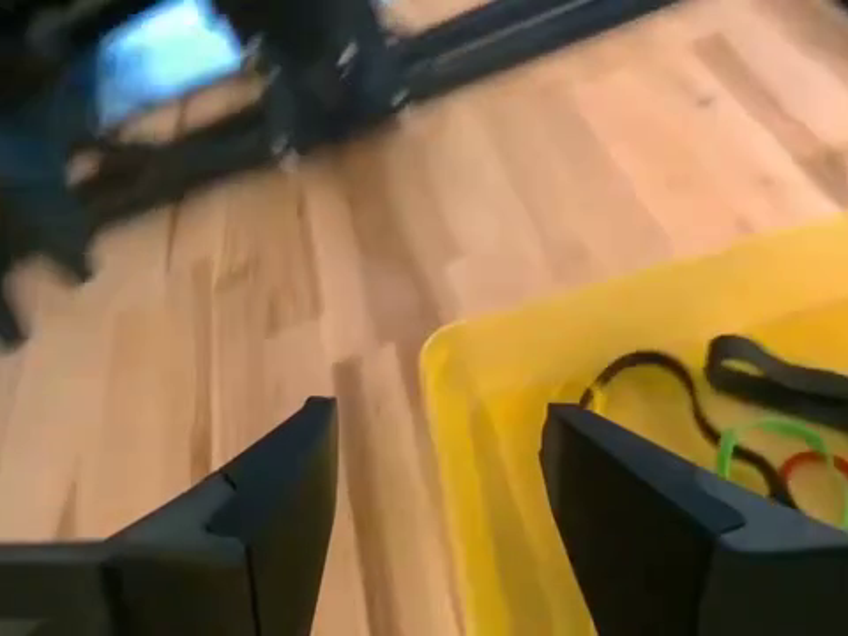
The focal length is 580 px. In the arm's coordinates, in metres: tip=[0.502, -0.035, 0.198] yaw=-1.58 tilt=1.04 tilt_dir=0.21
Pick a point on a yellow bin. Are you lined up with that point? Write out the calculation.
Yellow bin: pixel (831, 288)
Spot straight below the gripper: (561, 603)
Gap right in the image ≈ 0.158 m
Gap up in the image ≈ 0.135 m
Image right, in the arm's axes = (cos(yaw), sin(yaw)) = (cos(-1.58), sin(-1.58)) = (-0.009, -1.000)
Image up, in the arm's axes = (-sin(yaw), cos(yaw)) = (1.000, -0.009)
Move = gap right × image right + gap up × image up = 0.158 × (-0.009, -1.000) + 0.135 × (1.000, -0.009) = (0.134, -0.159) m
New position = tip + move = (0.502, -0.035) + (0.134, -0.159) = (0.636, -0.194) m
Length of the move = √(0.134² + (-0.159)²) = 0.208 m
Lined up (within 0.02 m)? 0.208 ≥ 0.02, so no
